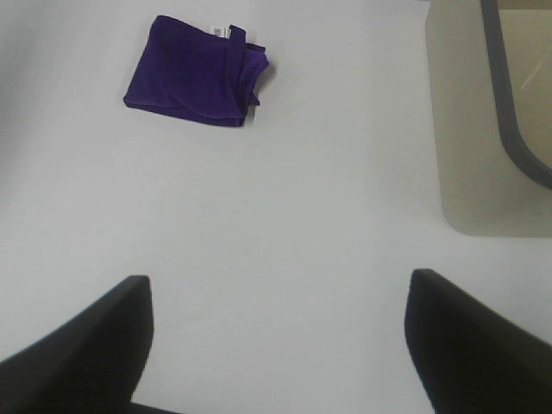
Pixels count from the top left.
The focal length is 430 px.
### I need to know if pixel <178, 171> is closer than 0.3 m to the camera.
no

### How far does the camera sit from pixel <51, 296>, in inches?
roughly 19.3 in

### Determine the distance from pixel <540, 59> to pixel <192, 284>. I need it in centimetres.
roughly 51.9 cm

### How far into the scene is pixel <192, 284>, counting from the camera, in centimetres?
roughly 48.7 cm

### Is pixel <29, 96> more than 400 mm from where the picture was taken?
yes

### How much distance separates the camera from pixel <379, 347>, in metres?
roughly 0.457 m

